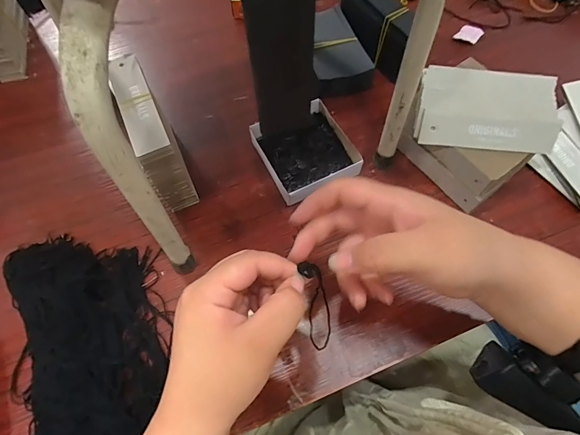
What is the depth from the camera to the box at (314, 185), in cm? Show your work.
Edge pixels: (267, 170), (346, 134)
True span parallel to the image plane ≈ 10.3 cm
Span in pixels = √((346 - 267)² + (170 - 134)²) = 87 px
Focal length ≈ 360 px
Distance = focal length · true span / span in pixels = 360 · 10.3 / 87 = 42.6 cm
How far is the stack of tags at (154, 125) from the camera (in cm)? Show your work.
Edge pixels: (119, 57), (183, 208)
True span parallel to the image plane ≈ 17.9 cm
Span in pixels = √((183 - 119)² + (208 - 57)²) = 164 px
Distance = focal length · true span / span in pixels = 360 · 17.9 / 164 = 39.3 cm
